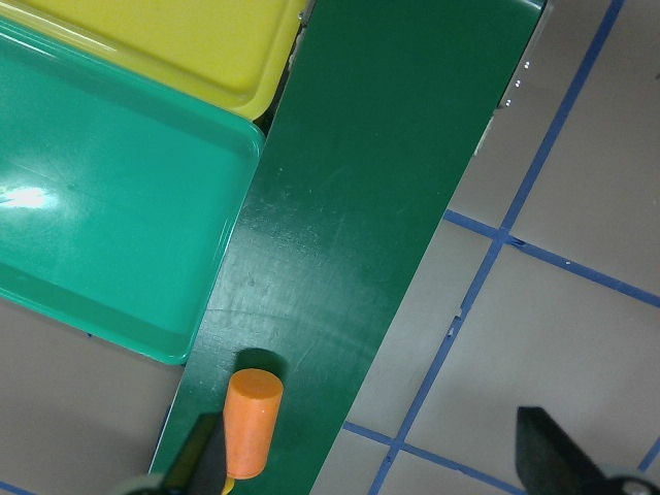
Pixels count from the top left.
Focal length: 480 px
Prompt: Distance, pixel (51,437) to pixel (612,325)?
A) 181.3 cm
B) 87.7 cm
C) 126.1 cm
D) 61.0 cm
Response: D) 61.0 cm

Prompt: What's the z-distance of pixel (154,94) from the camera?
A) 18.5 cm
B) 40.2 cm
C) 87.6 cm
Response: B) 40.2 cm

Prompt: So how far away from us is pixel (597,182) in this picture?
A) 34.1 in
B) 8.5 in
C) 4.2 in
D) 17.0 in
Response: D) 17.0 in

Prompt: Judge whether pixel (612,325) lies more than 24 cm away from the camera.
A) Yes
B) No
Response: A) Yes

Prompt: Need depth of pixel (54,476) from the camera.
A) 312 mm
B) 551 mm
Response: B) 551 mm

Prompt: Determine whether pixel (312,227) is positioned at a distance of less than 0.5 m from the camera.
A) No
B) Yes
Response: B) Yes

